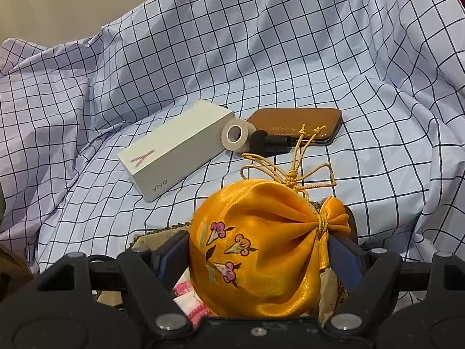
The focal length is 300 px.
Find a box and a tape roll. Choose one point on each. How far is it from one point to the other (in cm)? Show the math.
Box: at (180, 146), depth ≈ 39.9 cm
Tape roll: at (236, 133), depth ≈ 43.1 cm
Difference in the image plane ≈ 7.7 cm
Depth difference = 43.1 − 39.9 = 3.2 cm
Distance = √(difference in the image plane² + depth difference²) = √(7.7² + 3.2²) = 8.3 cm
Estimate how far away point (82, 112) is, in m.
0.594
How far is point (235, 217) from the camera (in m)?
0.122
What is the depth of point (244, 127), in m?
0.409
